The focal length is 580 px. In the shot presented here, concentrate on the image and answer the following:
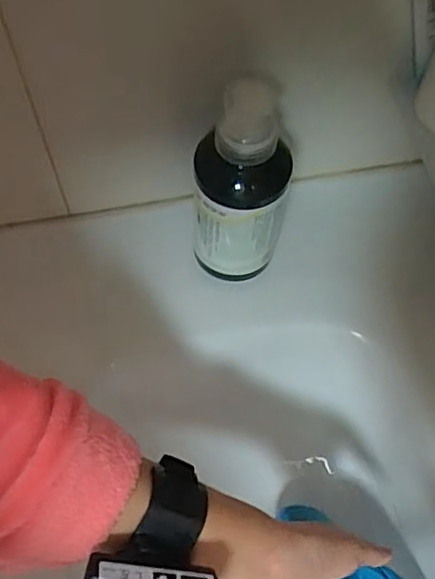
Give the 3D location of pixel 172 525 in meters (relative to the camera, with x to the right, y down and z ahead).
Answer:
(-0.026, 0.134, 0.323)

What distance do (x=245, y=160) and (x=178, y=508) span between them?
0.231 meters

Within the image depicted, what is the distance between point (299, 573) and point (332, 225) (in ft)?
1.013

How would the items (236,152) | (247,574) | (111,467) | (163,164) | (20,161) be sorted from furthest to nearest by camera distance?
1. (163,164)
2. (20,161)
3. (236,152)
4. (247,574)
5. (111,467)

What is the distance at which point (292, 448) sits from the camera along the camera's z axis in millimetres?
552

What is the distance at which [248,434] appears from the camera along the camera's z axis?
53.6cm

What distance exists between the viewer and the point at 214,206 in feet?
1.388

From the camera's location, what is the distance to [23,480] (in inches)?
11.06

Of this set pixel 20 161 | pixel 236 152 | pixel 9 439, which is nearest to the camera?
pixel 9 439

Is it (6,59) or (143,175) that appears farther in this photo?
(143,175)

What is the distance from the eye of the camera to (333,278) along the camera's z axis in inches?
21.20

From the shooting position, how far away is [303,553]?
1.162ft

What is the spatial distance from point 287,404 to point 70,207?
0.887ft

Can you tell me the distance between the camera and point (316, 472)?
1.846 ft

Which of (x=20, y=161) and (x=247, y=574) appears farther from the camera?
(x=20, y=161)

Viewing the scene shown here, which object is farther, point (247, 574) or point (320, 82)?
point (320, 82)

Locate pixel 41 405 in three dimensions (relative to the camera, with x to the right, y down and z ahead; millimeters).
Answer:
(-91, 61, 295)

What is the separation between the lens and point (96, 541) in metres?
0.299

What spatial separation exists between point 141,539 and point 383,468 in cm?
30.0

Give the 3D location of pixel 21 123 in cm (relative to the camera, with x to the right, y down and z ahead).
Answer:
(-14.0, -11.7, 41.7)

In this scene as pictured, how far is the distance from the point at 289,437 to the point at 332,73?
333mm

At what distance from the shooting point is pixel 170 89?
45.7 centimetres

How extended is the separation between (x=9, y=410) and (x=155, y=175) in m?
0.283
